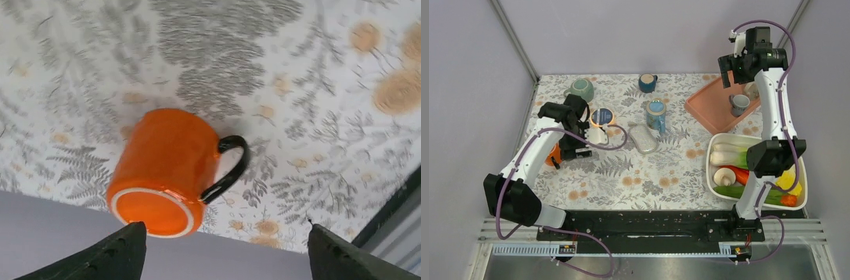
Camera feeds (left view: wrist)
Question: Does the ray from the fingers go within 3.4 cm of the orange mug located at <170, 170>?
A: No
B: Yes
Answer: A

Question: How far does the hand need to go straight ahead to be even with the orange mug located at <170, 170>?
A: 19 cm
B: 9 cm
C: 13 cm
D: 7 cm
Answer: B

